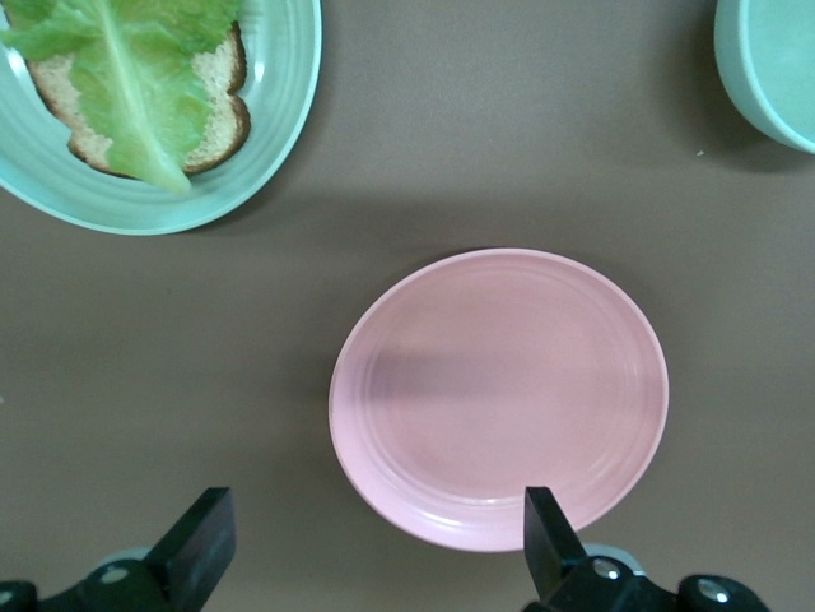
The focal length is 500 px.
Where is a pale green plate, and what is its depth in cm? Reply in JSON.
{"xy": [41, 172], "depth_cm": 25.6}
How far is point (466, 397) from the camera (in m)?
0.309
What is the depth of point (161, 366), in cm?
30.5
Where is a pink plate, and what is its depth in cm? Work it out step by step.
Location: (504, 372)
Edges: (338, 453), (658, 344)
Apparent span = √((658 - 338)² + (453 - 344)²) = 338 px
Actual span ≈ 19.6 cm
Distance = focal length · actual span / apparent span = 500 · 19.6 / 338 = 29.0 cm
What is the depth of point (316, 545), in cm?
34.6
